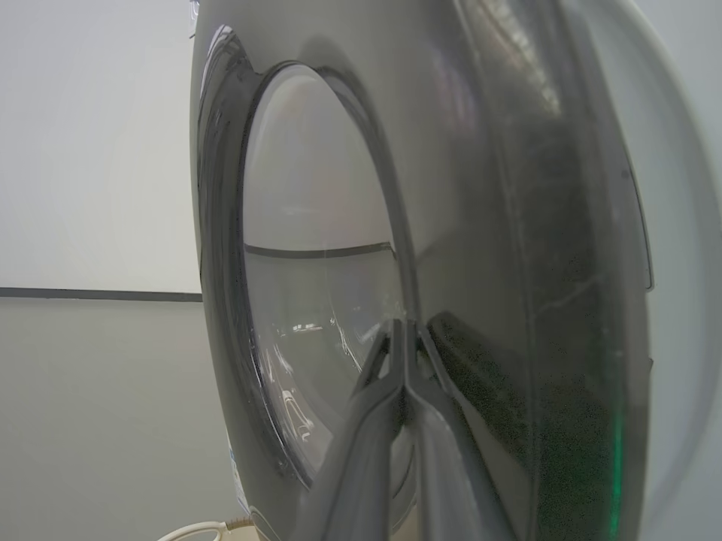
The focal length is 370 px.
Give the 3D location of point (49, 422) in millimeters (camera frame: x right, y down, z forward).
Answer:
(-642, 314, 787)

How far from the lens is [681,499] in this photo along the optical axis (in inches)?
4.27

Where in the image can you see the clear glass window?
(317, 225)

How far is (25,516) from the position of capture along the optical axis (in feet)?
1.881

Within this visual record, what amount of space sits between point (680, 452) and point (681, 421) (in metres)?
0.010

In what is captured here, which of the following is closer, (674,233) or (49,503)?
(674,233)

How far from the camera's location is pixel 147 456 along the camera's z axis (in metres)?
0.702

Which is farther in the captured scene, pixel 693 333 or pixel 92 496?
pixel 92 496

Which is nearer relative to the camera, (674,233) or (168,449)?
(674,233)

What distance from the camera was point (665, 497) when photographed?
0.114 metres

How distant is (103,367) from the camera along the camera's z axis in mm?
1001

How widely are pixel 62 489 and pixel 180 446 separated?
7.22 inches

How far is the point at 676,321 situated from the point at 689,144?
0.053 metres

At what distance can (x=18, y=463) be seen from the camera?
2.215 ft

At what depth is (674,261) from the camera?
104 millimetres

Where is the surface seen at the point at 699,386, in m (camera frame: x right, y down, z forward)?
(0.104, 0.036, 0.103)

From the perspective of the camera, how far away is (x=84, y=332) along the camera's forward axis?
1192 mm
